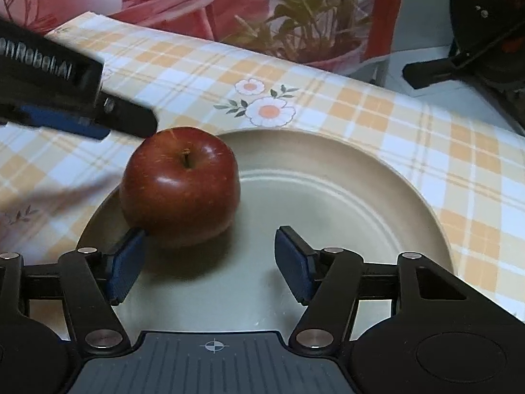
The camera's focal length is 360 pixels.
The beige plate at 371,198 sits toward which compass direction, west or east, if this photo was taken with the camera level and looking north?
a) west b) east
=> b) east
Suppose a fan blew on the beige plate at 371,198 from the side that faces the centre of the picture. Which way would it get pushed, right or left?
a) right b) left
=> a) right
